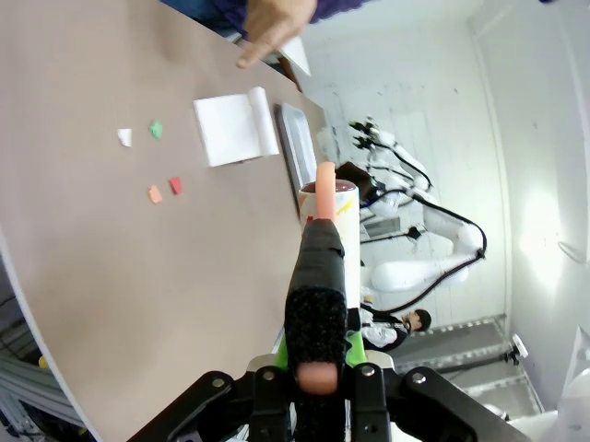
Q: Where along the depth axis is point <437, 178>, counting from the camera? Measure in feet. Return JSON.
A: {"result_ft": 12.2}
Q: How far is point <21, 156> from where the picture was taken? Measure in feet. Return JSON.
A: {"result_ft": 0.6}
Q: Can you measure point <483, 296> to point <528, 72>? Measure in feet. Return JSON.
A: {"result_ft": 9.1}
